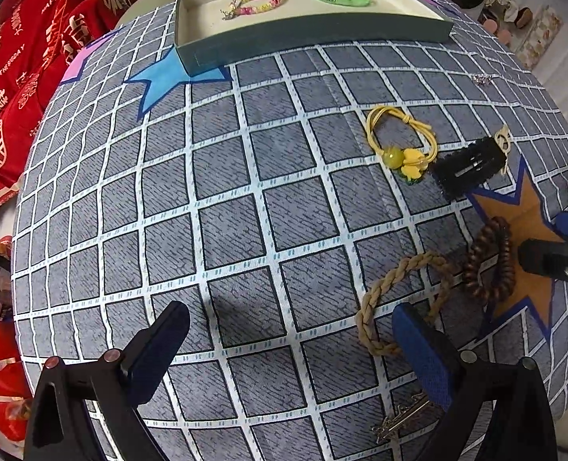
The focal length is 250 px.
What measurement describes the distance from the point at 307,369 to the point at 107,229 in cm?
15.5

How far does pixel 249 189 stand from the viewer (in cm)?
13.8

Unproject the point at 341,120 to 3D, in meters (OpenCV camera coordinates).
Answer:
(0.038, -0.073, 0.148)

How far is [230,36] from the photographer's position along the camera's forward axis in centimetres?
14.7

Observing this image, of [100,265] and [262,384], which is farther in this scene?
[100,265]

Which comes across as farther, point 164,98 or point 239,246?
point 164,98

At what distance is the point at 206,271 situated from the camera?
0.13 metres

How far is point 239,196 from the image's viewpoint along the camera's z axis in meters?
0.14

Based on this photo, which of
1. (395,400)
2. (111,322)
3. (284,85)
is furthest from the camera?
(284,85)

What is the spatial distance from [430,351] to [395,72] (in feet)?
0.67

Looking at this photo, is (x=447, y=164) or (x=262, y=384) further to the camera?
(x=447, y=164)

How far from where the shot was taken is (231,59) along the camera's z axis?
0.562 feet

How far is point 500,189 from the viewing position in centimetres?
12.9

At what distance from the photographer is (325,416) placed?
0.10 meters

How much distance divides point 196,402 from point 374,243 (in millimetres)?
133

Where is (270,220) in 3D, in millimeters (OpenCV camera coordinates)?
(-7, -5, 133)

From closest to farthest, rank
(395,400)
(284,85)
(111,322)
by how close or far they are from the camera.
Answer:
(395,400) < (111,322) < (284,85)

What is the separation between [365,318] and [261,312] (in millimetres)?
53

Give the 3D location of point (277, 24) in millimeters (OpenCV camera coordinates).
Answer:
(-7, -165, 147)

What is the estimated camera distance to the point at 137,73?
0.620ft

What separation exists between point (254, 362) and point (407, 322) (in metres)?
0.08

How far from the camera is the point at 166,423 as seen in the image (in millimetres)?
103

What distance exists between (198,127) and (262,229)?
3.54 inches
